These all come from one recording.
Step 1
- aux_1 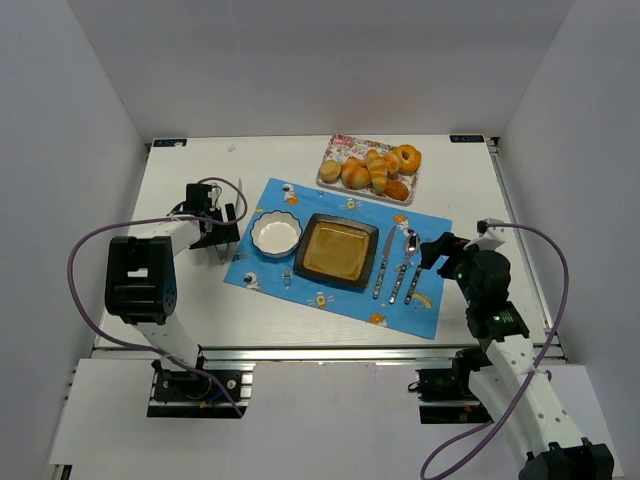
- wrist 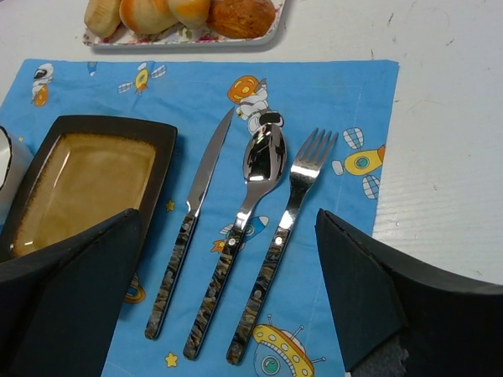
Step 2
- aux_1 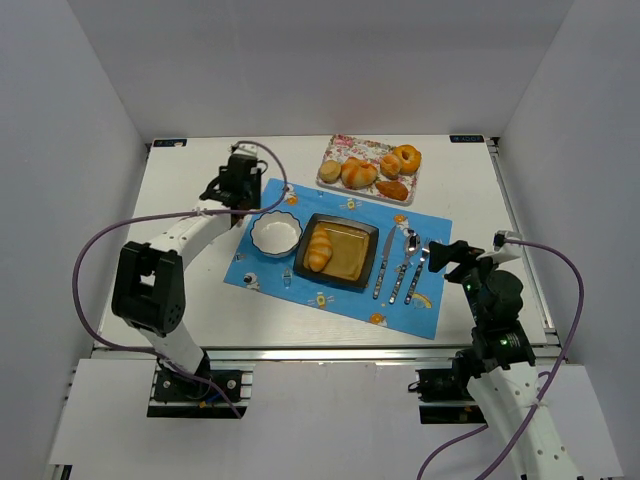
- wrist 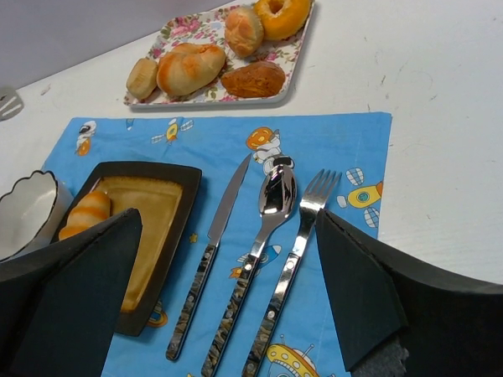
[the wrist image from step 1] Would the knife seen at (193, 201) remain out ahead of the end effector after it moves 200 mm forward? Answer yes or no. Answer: no
